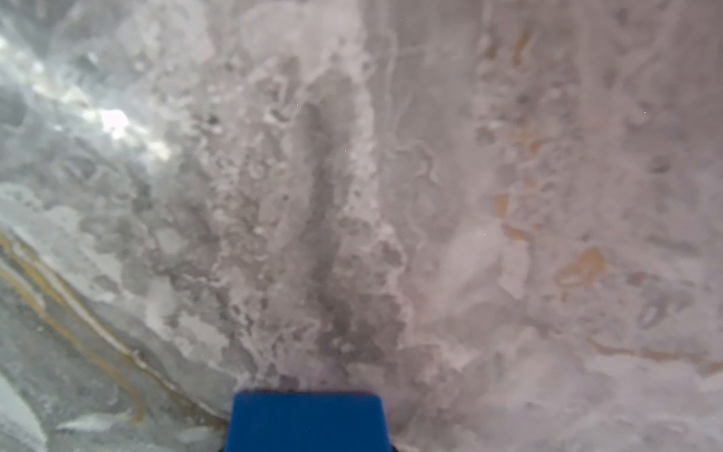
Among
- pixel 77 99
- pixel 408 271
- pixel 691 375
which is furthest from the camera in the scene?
pixel 691 375

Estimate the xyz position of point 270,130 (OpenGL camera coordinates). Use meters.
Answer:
(-0.014, 0.013, -0.059)

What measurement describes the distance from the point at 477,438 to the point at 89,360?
0.090 meters

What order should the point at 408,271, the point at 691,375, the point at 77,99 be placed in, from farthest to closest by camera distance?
the point at 691,375
the point at 408,271
the point at 77,99

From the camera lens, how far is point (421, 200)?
69mm

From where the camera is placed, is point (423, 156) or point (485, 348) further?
point (485, 348)

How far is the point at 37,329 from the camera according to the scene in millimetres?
67

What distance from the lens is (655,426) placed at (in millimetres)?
108

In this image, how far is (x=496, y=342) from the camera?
8.7cm

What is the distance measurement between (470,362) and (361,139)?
0.052 m

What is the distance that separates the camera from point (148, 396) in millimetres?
79

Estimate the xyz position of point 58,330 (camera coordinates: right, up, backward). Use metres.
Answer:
(-0.058, -0.019, -0.068)

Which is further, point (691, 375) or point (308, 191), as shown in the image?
point (691, 375)

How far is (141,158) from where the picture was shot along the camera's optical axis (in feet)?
0.189

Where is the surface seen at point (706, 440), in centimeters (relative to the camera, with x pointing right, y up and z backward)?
(8.5, -5.1, -11.3)

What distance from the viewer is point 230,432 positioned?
2.91 inches

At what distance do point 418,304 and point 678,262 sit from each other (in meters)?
0.048

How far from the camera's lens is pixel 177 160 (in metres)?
0.059

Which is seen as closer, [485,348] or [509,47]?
[509,47]

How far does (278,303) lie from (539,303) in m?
0.051

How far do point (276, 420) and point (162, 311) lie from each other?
1.19 inches

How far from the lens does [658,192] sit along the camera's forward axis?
0.250ft

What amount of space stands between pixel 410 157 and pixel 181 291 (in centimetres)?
4.6
